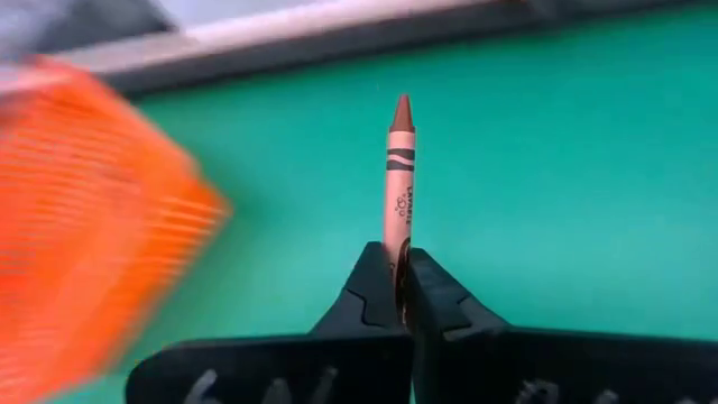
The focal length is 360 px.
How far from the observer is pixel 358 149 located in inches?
7.73

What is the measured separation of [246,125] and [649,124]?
207 mm

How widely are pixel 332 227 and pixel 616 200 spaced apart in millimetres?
130

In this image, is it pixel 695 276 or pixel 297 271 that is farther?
pixel 297 271

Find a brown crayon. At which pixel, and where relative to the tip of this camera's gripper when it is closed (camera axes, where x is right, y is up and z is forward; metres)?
(399,178), offset (0.000, 0.025, -0.006)

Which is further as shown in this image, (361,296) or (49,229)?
(49,229)

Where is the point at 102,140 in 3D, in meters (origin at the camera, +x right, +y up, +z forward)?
(-0.160, 0.039, 0.223)

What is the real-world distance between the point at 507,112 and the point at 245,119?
0.151 meters

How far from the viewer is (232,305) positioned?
0.195 m

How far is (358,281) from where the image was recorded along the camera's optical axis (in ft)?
0.266

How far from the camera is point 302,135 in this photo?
20.9cm

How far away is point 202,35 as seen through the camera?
0.234 metres

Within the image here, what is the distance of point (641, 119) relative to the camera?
15.9 cm

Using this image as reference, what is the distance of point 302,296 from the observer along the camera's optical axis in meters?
0.185

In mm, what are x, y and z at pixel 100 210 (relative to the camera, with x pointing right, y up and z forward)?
(-171, -4, 236)

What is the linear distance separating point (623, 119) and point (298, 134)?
16.0cm

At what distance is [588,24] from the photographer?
6.97 inches
